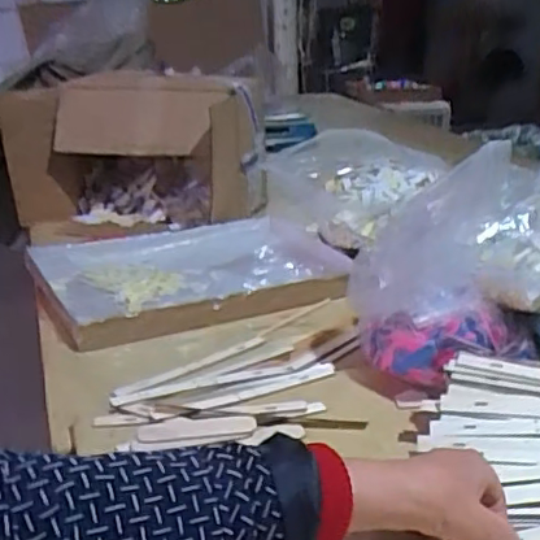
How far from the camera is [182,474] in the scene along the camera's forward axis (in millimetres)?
378

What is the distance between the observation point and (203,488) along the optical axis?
375 mm

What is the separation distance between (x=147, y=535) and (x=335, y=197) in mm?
727

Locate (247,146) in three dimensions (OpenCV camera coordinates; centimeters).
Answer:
(-3.2, -18.8, 121.9)

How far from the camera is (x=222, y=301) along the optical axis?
90.0cm

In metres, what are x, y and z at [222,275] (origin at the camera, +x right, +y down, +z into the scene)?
(-0.065, 0.014, 1.063)

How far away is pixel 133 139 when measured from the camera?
4.135ft

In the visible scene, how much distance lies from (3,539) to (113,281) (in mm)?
711

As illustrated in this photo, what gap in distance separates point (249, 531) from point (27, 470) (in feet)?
0.380

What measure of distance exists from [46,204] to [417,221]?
79.9 cm

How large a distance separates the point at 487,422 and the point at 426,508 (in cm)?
18.6

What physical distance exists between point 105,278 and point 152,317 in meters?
0.164

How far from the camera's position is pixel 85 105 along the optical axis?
1263 mm

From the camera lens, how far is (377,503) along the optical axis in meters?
0.418

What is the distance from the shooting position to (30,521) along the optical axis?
33.8cm

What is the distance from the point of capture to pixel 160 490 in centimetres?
36.8

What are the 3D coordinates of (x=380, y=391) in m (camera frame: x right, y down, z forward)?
(0.112, 0.123, 0.717)

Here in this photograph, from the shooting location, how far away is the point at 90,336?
2.795ft
